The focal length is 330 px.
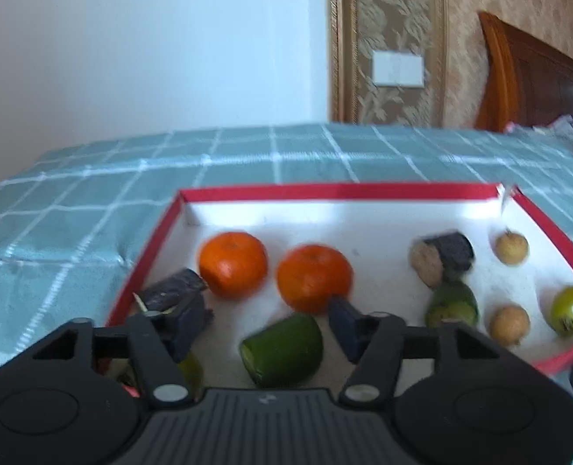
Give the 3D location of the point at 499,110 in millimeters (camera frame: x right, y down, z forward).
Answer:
(727, -402, 876)

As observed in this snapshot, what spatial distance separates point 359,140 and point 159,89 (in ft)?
1.638

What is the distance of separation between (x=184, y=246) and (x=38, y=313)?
0.128 m

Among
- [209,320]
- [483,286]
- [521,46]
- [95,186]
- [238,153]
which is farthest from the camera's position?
[521,46]

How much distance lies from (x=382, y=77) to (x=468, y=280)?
2.324ft

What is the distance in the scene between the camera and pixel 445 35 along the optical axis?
756 millimetres

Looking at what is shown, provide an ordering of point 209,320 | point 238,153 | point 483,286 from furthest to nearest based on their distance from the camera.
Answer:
point 238,153, point 483,286, point 209,320

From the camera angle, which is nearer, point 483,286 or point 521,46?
point 483,286

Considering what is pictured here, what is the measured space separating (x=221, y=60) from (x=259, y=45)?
10.3 centimetres

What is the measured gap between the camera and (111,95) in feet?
2.119

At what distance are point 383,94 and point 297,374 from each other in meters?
0.818

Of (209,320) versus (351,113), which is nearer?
(209,320)

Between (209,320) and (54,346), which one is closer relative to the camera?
(54,346)

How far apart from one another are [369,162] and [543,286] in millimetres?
268

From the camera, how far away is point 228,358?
163 millimetres

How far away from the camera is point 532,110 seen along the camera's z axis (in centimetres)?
93.1

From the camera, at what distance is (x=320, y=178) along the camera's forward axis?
0.366 meters

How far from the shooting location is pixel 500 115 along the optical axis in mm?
876

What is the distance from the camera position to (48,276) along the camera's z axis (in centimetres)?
21.3

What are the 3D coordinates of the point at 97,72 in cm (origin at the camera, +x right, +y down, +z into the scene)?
(-44.1, -37.5, 60.6)

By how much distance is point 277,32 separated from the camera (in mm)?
700

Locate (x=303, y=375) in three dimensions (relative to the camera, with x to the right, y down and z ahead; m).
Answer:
(0.008, 0.063, 0.134)

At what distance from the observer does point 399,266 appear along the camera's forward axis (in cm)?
22.7
